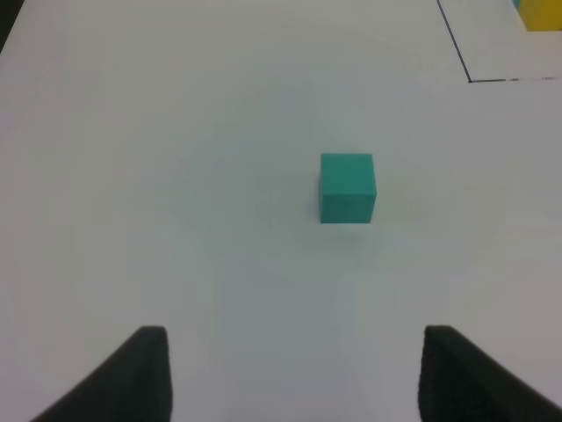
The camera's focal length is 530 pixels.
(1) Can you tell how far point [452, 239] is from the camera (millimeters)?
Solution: ~408 millimeters
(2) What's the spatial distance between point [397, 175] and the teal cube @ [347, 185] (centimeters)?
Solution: ~7.1 centimeters
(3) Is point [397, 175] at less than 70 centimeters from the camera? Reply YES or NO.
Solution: YES
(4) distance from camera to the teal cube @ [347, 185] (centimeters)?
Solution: ~39.6 centimeters
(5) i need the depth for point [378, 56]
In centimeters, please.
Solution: ~54.2 centimeters
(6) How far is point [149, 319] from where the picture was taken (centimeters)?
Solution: ~36.4 centimeters
